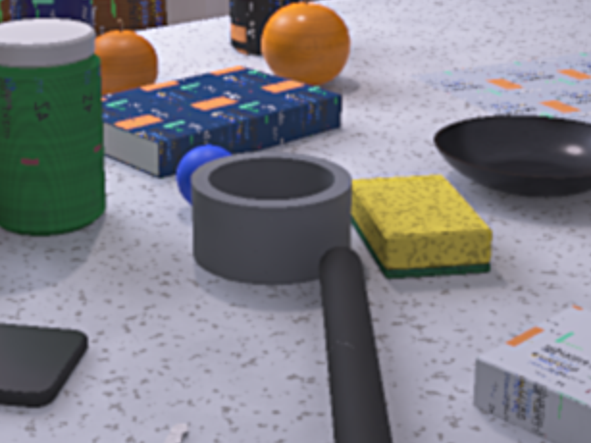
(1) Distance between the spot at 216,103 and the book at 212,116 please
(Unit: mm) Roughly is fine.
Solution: 36 millimeters
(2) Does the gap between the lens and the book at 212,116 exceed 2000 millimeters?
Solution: no
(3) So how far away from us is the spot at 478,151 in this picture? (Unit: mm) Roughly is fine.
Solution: 904 millimeters
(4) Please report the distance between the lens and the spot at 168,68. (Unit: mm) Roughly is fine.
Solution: 1154 millimeters
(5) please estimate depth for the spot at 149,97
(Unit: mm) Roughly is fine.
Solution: 965 millimeters
